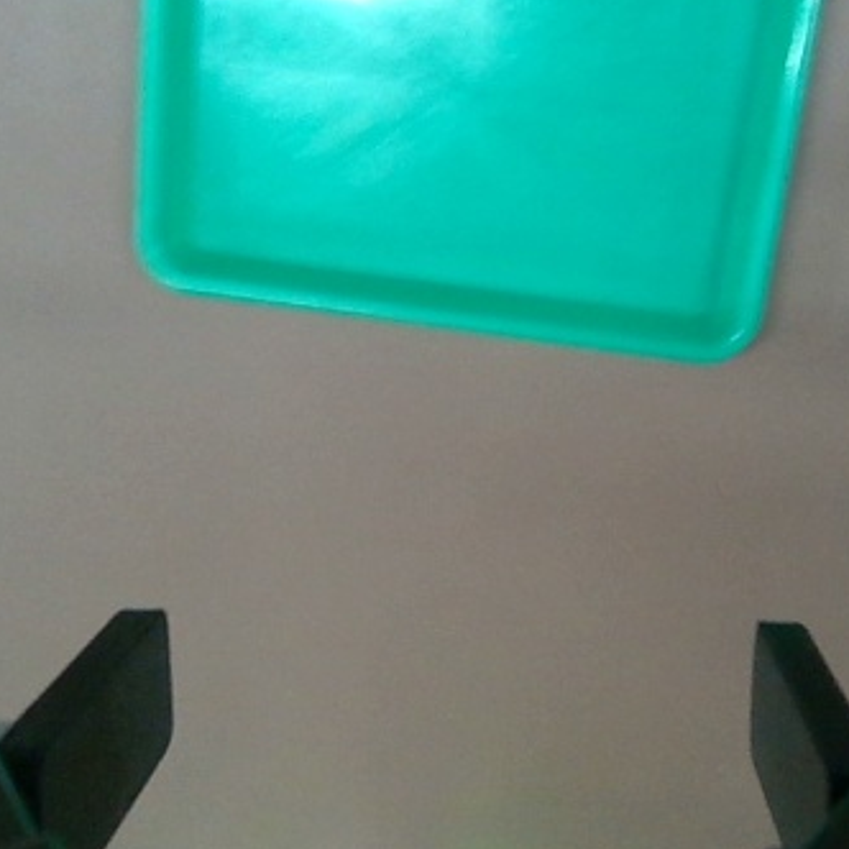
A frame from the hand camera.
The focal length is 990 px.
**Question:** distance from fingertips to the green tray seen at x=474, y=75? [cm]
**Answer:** About 40.2 cm.

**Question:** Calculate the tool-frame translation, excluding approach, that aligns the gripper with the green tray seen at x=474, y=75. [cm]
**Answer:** Left: 1.7 cm, then up: 15.0 cm.

